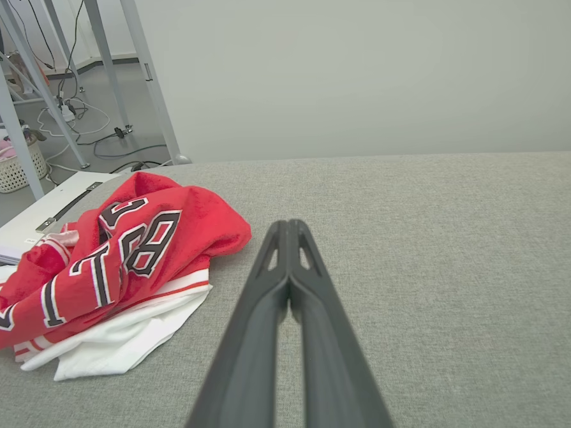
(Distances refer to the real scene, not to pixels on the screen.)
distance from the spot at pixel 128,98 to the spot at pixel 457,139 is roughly 2.02 meters
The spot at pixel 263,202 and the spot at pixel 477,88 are 0.49 meters apart.
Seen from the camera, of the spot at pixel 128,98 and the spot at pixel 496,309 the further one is the spot at pixel 128,98.
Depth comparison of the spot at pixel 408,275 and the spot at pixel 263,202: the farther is the spot at pixel 263,202.
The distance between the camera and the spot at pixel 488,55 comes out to 0.54 meters.
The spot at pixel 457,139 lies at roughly 0.65 meters from the camera.
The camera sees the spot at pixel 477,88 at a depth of 0.58 meters.
